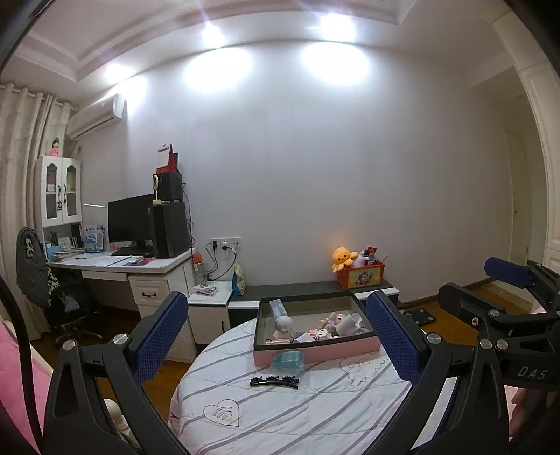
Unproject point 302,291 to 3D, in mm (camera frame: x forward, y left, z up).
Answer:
(1463, -189, -422)

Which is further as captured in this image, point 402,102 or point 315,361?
point 402,102

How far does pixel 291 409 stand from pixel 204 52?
7.650 feet

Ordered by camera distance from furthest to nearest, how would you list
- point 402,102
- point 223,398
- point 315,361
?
point 402,102 > point 315,361 > point 223,398

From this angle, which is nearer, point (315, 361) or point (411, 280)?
point (315, 361)

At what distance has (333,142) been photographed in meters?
1.483

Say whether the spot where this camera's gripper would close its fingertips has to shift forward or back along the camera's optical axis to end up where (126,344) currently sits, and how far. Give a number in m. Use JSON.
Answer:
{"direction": "back", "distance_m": 0.072}

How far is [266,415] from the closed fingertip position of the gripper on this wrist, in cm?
28.2

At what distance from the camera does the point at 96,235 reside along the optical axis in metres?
1.564

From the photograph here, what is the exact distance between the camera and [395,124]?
4.756ft

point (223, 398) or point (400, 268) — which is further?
point (400, 268)

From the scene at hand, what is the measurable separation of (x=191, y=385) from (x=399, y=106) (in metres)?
2.172

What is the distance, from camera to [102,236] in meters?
1.565

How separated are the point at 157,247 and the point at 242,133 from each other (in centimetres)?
101.1

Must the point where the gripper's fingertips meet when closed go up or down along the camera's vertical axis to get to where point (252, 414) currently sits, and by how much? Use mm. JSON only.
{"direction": "down", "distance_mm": 257}

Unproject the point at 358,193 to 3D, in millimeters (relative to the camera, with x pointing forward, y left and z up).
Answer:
(1521, -628, 280)

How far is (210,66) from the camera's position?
1.417m

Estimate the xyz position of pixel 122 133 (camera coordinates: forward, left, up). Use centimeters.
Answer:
(149.4, 143.3, 90.7)

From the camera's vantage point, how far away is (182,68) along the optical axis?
4.646 feet

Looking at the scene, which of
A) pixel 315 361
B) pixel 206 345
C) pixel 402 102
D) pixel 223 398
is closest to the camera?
pixel 223 398

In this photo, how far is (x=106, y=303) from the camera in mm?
1715

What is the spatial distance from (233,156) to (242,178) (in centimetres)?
18.0

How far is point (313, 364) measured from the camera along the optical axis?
0.372 meters

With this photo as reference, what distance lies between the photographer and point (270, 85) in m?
1.439

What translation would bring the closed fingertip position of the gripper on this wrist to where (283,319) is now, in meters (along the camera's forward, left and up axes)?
(0.321, -0.019, -0.161)

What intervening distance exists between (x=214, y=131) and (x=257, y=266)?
1090mm

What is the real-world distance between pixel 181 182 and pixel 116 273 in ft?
2.588
